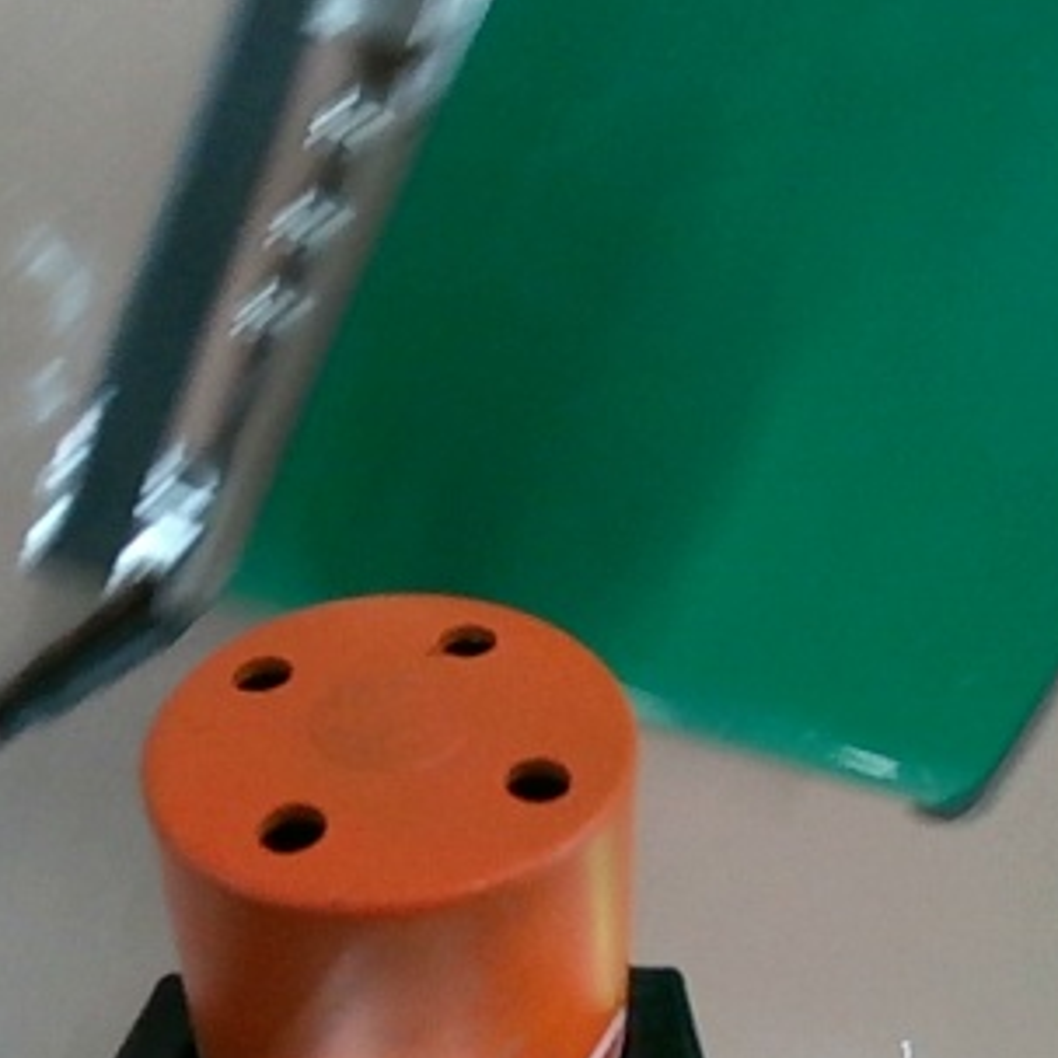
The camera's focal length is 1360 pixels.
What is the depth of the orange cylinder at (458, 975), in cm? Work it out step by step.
Actual span ≈ 4.0 cm
Edges: (186, 975), (626, 975)
Span in pixels = 626 − 186 = 440 px
Distance from the camera = focal length × actual span / span in pixels = 1360 × 4.0 / 440 = 12.4 cm
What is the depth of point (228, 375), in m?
0.197
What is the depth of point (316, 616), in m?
0.138
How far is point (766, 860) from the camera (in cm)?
34.2
